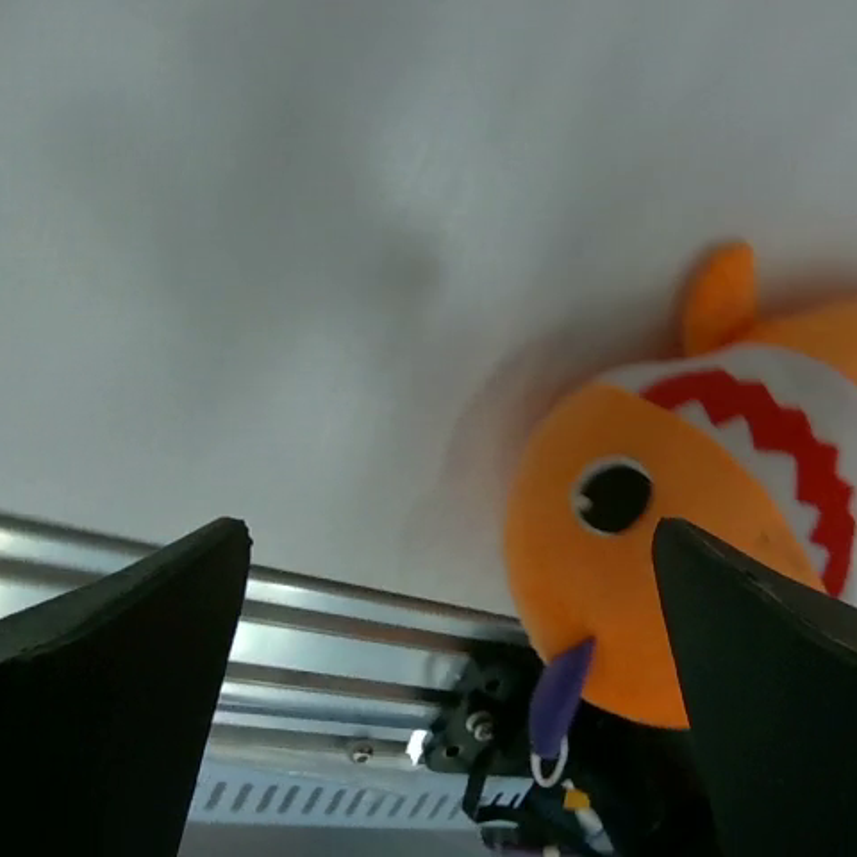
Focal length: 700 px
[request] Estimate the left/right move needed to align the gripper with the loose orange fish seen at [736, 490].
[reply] 0.082 m right
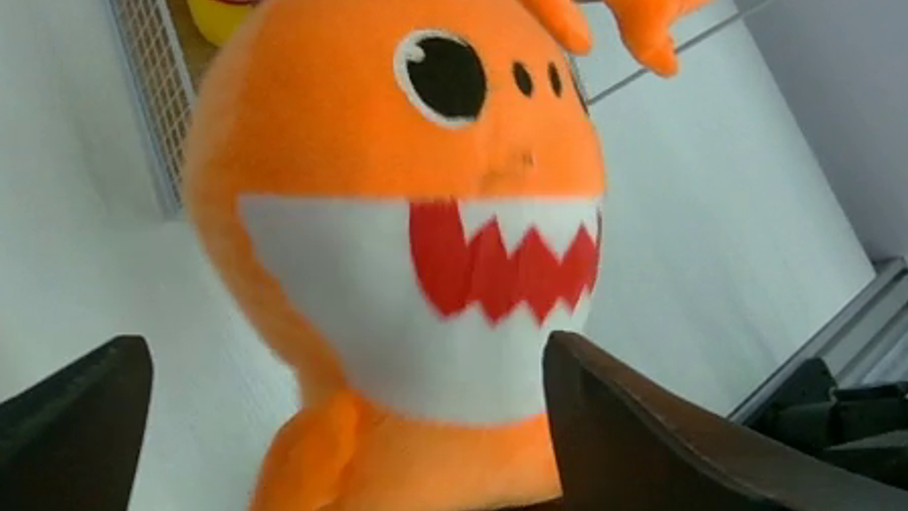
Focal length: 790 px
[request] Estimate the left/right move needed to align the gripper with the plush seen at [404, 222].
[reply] 0.013 m right
